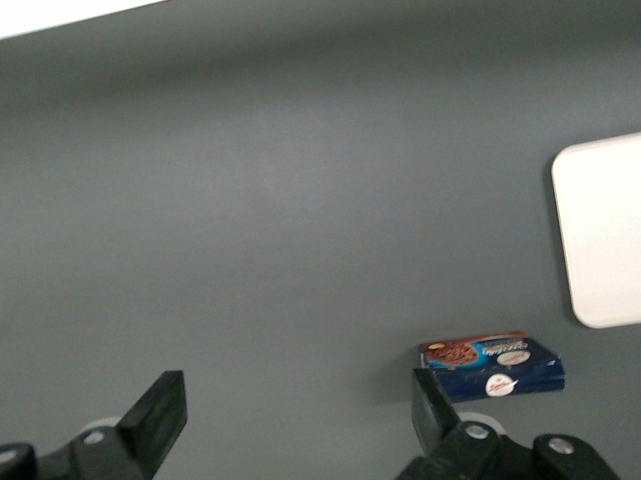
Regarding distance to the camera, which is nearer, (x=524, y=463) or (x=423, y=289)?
(x=524, y=463)

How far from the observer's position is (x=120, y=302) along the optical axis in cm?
51.8

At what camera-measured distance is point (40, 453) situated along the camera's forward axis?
0.55m

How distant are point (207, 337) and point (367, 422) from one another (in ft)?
0.82

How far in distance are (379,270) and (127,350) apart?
35.9 cm

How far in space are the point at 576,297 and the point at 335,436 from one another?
1.208ft

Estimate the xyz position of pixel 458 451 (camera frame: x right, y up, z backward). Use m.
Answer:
(0.033, -0.051, -0.095)

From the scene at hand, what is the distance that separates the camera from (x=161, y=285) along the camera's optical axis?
51.8cm

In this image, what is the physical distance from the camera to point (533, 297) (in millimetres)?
507

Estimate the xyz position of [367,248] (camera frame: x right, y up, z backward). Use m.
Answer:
(0.057, -0.004, -0.506)

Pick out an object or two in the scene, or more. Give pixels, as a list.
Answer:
- cookie box (490, 366)

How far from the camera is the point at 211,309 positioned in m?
0.52

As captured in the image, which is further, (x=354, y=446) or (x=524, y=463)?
(x=354, y=446)

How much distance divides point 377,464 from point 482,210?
0.38 meters

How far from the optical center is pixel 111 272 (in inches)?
20.13

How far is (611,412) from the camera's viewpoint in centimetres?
52.0

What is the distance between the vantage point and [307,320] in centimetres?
52.1
